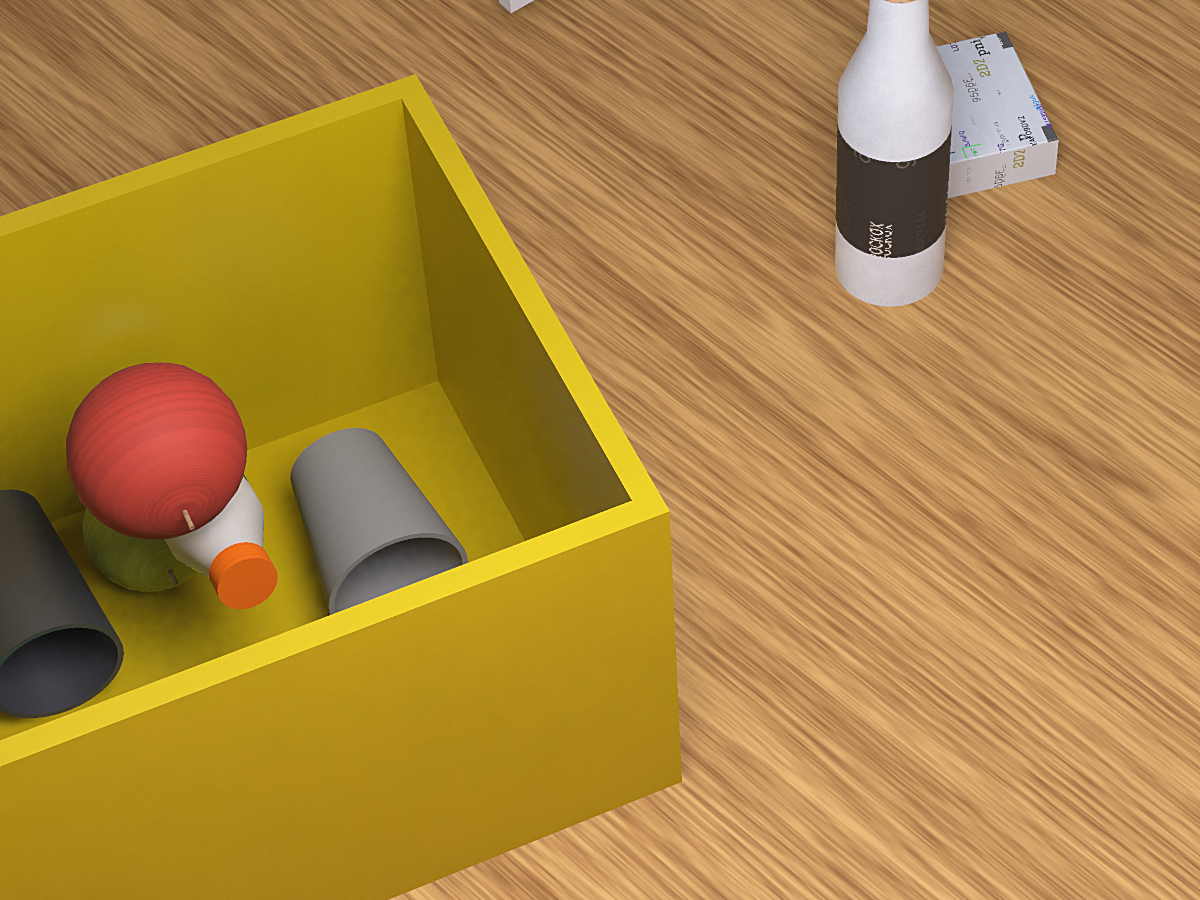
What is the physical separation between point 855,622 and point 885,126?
0.839 feet

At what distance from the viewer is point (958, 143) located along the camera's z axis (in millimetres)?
1834

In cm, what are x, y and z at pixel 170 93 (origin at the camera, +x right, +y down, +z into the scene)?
(-25.2, -20.9, 192.7)

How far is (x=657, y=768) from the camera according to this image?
1.597 m

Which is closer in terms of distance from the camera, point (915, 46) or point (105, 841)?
point (105, 841)

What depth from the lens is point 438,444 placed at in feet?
5.744

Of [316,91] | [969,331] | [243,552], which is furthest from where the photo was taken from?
[316,91]

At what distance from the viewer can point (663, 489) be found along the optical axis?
1729mm

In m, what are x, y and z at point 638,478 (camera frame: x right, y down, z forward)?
(0.017, 0.013, 1.456)

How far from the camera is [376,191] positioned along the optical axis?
5.410 ft

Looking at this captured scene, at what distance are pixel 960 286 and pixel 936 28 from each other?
201 millimetres

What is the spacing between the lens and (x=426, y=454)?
174.7cm

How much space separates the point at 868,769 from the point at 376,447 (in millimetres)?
298

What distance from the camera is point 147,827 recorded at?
4.769 ft

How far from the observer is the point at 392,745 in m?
1.487

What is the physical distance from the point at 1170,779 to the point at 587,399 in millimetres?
359

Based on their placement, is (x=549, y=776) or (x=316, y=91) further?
(x=316, y=91)
